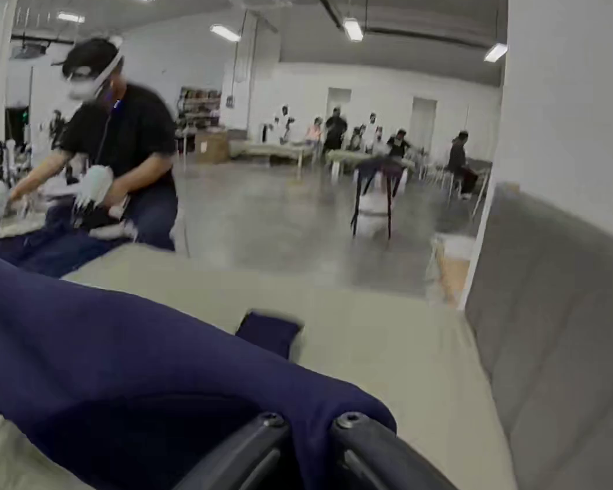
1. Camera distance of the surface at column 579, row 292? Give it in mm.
Depth: 313 millimetres.
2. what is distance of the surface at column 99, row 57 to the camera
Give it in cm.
About 101.4 centimetres.
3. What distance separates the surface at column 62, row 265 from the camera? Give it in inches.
Estimated at 33.8 inches.
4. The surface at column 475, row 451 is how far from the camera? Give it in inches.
That's 15.8 inches.
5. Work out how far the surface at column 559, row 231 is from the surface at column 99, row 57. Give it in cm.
I'd say 153.0 centimetres.
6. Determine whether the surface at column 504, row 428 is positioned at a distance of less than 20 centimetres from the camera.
No
